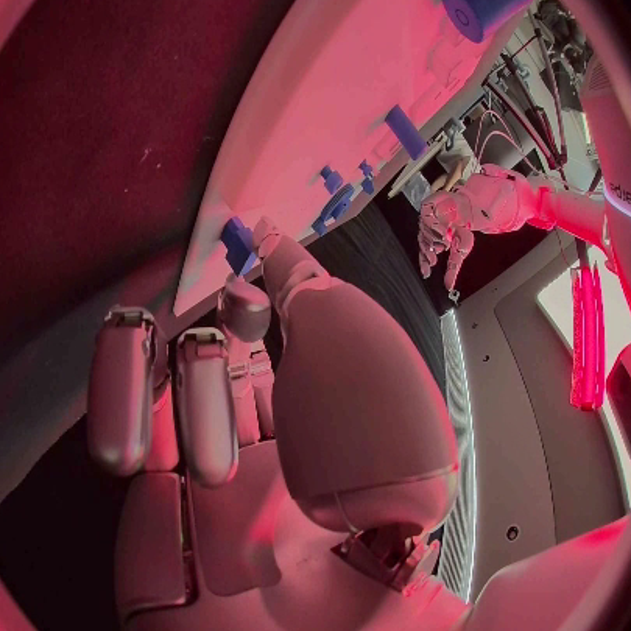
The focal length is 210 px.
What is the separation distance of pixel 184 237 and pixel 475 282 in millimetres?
3432

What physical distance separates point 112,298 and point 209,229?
6.4cm

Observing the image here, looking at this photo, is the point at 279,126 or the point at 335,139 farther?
the point at 335,139

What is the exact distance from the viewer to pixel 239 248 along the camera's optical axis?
0.12 meters

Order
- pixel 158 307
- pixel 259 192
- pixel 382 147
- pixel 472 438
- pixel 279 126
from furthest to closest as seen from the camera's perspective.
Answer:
pixel 472 438 → pixel 382 147 → pixel 158 307 → pixel 259 192 → pixel 279 126

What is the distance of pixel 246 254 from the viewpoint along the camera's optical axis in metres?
0.12

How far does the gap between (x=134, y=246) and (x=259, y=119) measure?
0.238 ft

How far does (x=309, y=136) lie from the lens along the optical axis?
0.288 feet

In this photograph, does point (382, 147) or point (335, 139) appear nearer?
point (335, 139)

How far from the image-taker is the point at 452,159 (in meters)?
1.46

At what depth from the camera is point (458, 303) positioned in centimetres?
276.3

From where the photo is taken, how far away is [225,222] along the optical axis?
11.7cm

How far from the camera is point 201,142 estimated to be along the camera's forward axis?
0.217 ft

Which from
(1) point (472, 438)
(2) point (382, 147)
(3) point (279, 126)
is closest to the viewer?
(3) point (279, 126)

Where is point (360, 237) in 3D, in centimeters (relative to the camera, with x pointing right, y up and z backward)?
(40.1, 54.3, -178.1)

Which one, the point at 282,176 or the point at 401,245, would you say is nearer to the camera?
the point at 282,176

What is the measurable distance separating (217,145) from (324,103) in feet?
0.16

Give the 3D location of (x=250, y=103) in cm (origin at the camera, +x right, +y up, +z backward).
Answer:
(-2.3, 6.5, -6.2)

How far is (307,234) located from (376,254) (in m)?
1.66

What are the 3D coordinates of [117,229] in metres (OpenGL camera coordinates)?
(-0.079, 0.028, -0.058)

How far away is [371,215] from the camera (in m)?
2.38

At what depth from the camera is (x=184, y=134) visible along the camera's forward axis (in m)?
0.06

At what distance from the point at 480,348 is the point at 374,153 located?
2463 mm
